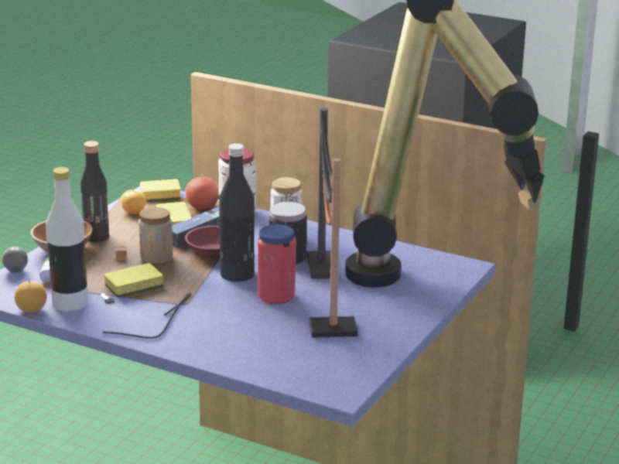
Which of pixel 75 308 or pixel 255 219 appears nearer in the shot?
pixel 75 308

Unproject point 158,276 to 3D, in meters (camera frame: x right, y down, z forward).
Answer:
(-0.324, 0.095, 2.977)

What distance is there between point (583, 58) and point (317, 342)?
3196mm

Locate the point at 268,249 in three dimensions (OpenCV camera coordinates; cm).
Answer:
(-8.5, 3.6, 287.3)

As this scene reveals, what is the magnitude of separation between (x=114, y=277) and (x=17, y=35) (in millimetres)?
4865

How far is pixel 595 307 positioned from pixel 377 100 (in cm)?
124.9

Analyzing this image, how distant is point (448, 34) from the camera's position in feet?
9.030

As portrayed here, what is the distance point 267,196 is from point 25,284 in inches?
36.86

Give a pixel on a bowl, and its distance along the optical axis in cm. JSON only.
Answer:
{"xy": [204, 240], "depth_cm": 318.2}

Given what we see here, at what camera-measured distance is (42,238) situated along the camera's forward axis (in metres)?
3.160

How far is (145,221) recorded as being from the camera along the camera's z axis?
304.8cm

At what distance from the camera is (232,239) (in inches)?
117.27

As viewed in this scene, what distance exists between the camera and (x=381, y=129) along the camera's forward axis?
2903 millimetres

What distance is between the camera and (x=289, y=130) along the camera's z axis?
11.603 feet

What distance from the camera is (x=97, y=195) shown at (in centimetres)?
314.2

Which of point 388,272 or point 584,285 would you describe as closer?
point 388,272

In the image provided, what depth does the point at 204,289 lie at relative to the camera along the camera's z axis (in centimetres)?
298.7
